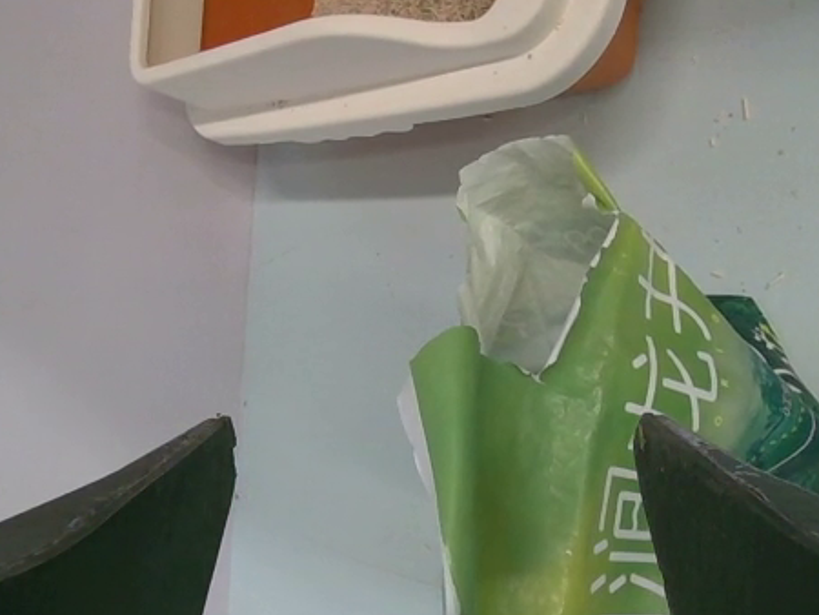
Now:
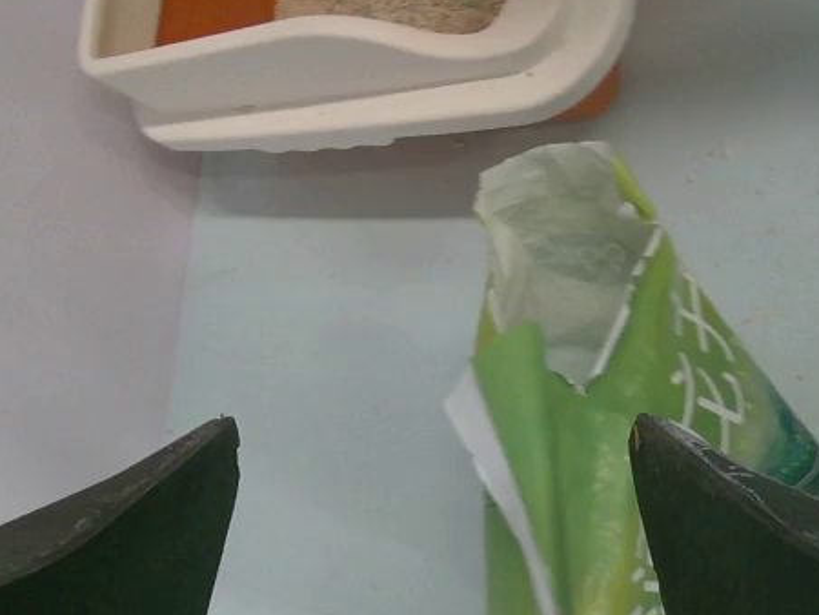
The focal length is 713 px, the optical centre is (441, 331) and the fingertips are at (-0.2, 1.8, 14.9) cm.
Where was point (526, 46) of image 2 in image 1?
[523, 29]
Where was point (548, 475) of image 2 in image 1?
[462, 472]
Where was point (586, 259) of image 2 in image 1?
[575, 242]
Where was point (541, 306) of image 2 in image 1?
[541, 287]
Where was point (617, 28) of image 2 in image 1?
[613, 1]
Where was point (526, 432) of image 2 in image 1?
[446, 432]
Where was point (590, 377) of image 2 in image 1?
[546, 366]
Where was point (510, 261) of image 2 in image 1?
[497, 248]
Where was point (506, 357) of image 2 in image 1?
[435, 362]
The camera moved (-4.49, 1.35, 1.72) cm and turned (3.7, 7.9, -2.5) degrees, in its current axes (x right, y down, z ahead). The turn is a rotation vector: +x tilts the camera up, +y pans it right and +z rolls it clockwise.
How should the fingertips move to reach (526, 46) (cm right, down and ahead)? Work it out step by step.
In image 1: (523, 29)
Lens distortion: small
Without the rotation = (523, 29) rotated by (-3.7, -7.9, 2.5) degrees = (435, 86)
Disparity in x = 435 - 526 = -91 px
Pixels from centre = 435 - 441 = -6 px
Depth = (focal length · move right - pixels from centre · move ahead) / disparity = (713 · (-4.49) - (-6) · 1.72) / (-91) = (-3201.37 - (-10.32)) / (-91) = -3191.05 / (-91) = 35.1 cm
Right of the camera = (x - centre x) · depth / focal length = (526 - 441) · 35.1 / 713 = 4.2 cm
Down from the camera = (y - centre y) · depth / focal length = (46 - 331) · 35.1 / 713 = -14.0 cm
Offset = (right, down, depth) - fingertips = (4.2, -14.0, 35.1) - (-0.2, 1.8, 14.9) = (4.4, -15.8, 20.2) cm
Between the fingers? no
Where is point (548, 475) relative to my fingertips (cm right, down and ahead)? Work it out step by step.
In image 1: (462, 472)
Lens distortion: small
Without the rotation = (462, 472) rotated by (-3.7, -7.9, 2.5) degrees = (356, 520)
Disparity in x = 356 - 548 = -192 px
Pixels from centre = 356 - 441 = -85 px
Depth = (focal length · move right - pixels from centre · move ahead) / disparity = (713 · (-4.49) - (-85) · 1.72) / (-192) = (-3201.37 - (-146.2)) / (-192) = -3055.17 / (-192) = 15.9 cm
Right of the camera = (x - centre x) · depth / focal length = (548 - 441) · 15.9 / 713 = 2.4 cm
Down from the camera = (y - centre y) · depth / focal length = (475 - 331) · 15.9 / 713 = 3.2 cm
Offset = (right, down, depth) - fingertips = (2.4, 3.2, 15.9) - (-0.2, 1.8, 14.9) = (2.6, 1.4, 1.0) cm
Between the fingers? maybe
